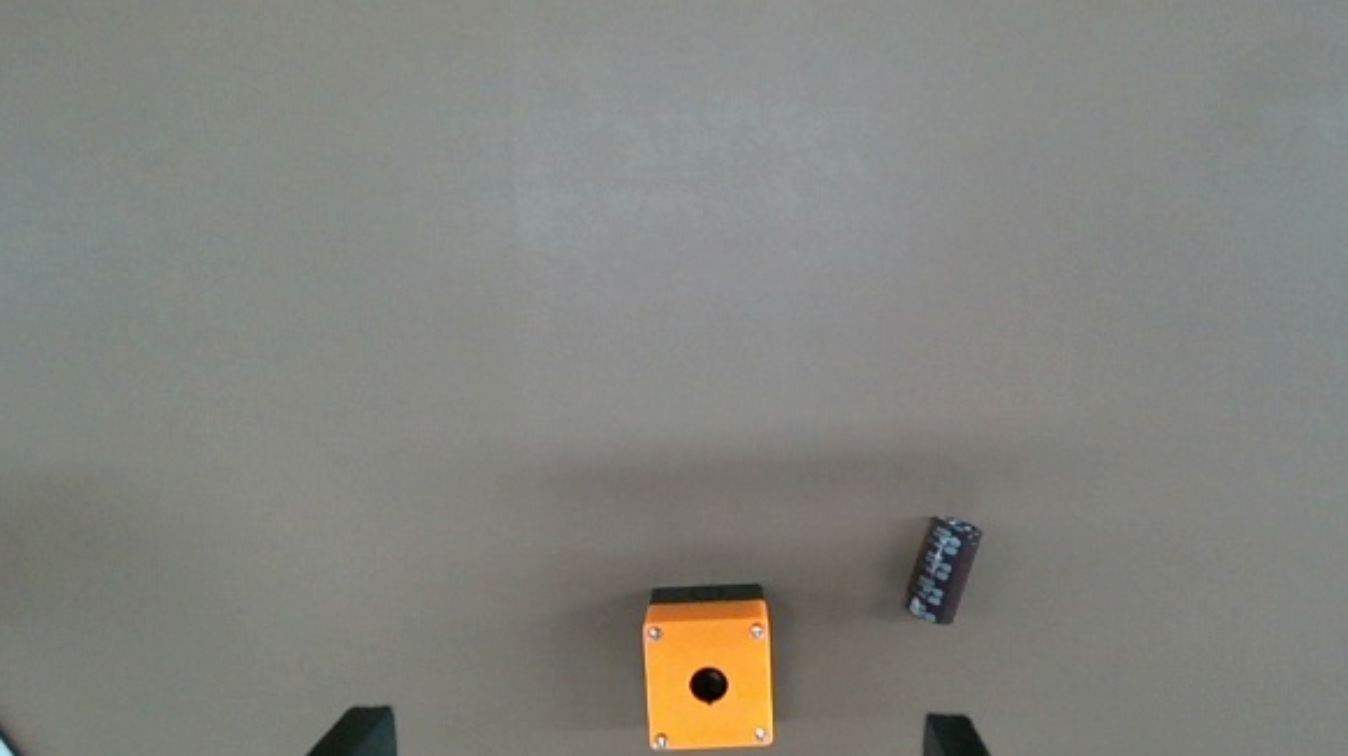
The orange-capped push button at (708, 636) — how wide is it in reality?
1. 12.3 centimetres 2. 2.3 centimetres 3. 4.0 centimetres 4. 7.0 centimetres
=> 4
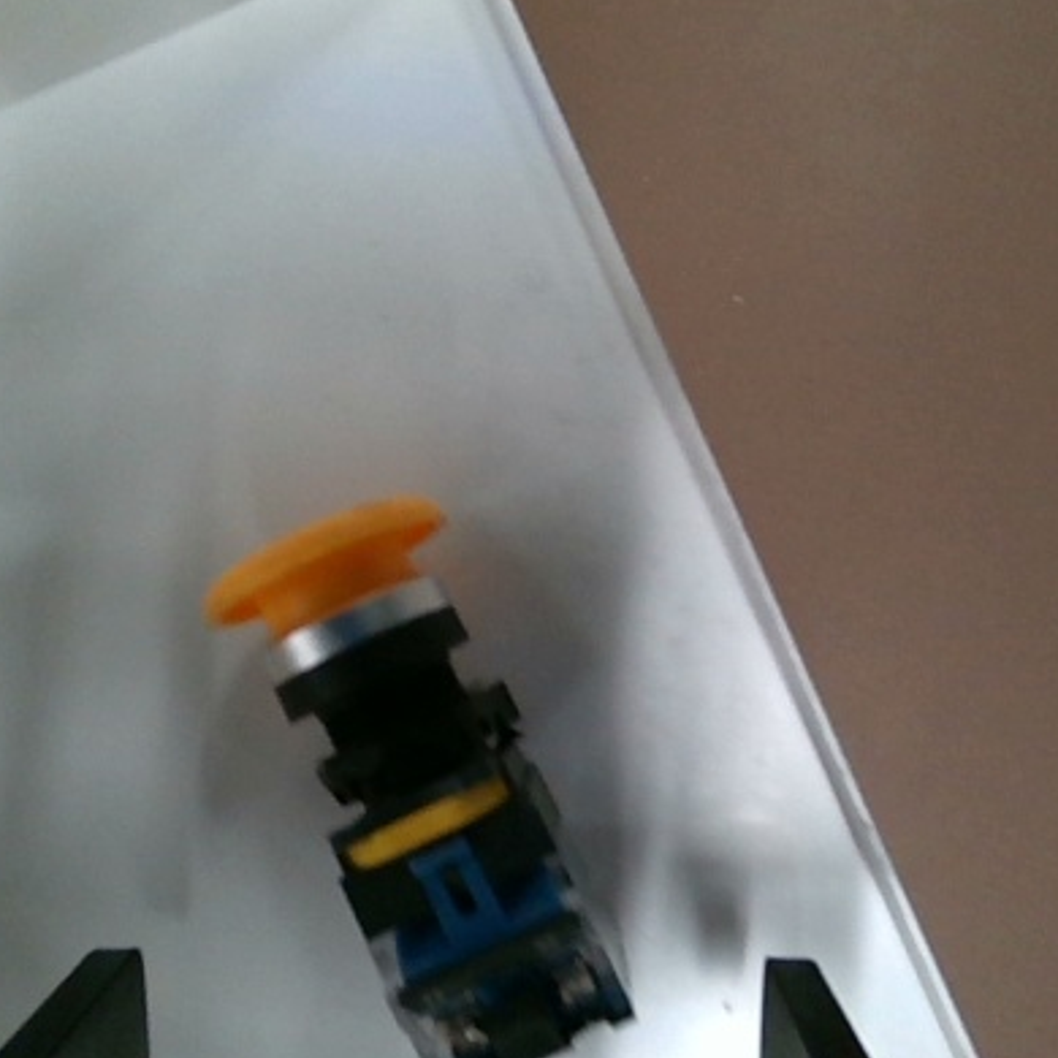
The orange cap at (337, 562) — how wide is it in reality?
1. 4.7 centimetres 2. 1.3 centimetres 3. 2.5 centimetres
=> 2
